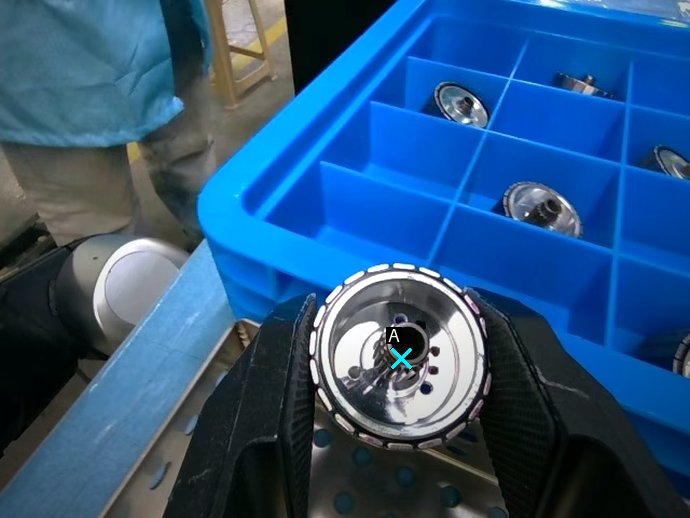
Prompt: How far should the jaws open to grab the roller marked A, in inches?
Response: 1.3 inches.

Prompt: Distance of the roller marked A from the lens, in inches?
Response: 3.1 inches.

